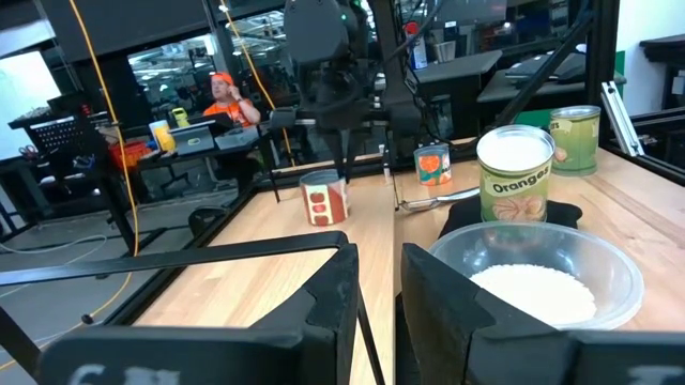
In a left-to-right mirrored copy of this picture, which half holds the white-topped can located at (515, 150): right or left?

left

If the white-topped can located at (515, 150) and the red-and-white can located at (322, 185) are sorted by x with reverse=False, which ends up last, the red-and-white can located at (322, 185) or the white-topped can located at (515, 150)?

the white-topped can

